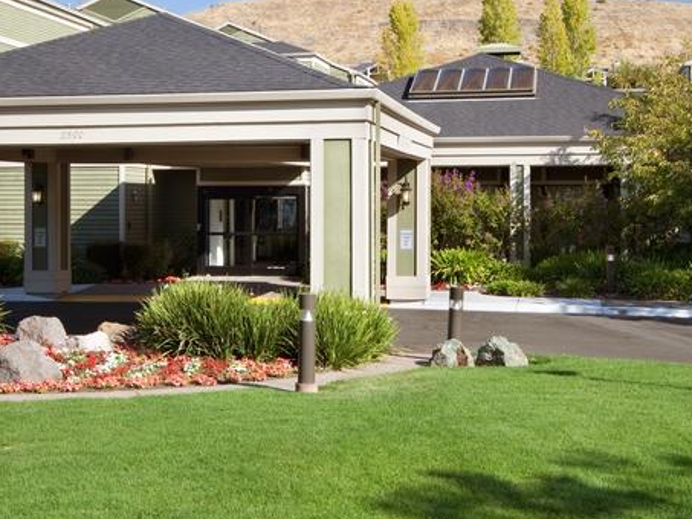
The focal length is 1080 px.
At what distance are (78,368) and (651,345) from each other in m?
8.86

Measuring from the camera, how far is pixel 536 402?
10731mm

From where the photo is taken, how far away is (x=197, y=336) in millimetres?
13905

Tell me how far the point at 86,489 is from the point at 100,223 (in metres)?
23.4

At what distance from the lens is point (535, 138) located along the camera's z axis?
28.4m

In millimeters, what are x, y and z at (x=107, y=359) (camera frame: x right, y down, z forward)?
(-3042, 1263, 13876)

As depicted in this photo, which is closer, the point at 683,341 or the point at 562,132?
the point at 683,341

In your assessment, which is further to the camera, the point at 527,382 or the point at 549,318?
the point at 549,318

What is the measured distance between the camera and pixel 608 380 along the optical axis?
12585 mm

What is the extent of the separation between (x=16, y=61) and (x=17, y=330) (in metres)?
5.45

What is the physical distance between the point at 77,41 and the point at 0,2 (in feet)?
42.5

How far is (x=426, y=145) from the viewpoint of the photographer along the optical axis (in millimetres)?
22496

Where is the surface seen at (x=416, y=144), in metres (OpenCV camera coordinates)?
(1.37, -2.27, 21.10)

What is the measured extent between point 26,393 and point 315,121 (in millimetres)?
6286

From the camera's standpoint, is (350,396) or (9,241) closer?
(350,396)

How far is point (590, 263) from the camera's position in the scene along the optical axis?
25.3 m

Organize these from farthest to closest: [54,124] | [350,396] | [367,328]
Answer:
[54,124] → [367,328] → [350,396]

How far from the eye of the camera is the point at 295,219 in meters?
32.8

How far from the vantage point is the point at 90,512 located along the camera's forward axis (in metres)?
7.15

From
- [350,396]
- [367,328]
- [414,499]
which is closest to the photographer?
[414,499]

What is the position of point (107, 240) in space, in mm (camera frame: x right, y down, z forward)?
(-6666, -546, 30108)

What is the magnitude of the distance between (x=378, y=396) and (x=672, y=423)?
2.90 meters

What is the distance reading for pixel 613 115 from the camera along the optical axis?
29.4 meters
